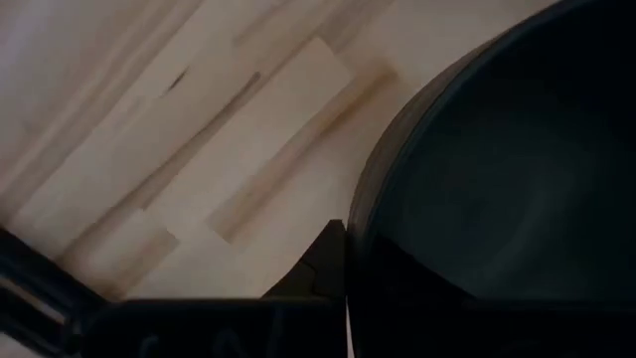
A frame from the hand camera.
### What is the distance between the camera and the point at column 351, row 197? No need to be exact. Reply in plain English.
Somewhere near 0.28 metres.

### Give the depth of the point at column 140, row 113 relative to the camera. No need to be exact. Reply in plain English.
About 0.25 metres.

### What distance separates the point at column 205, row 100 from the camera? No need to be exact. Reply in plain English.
Roughly 0.25 metres from the viewpoint.

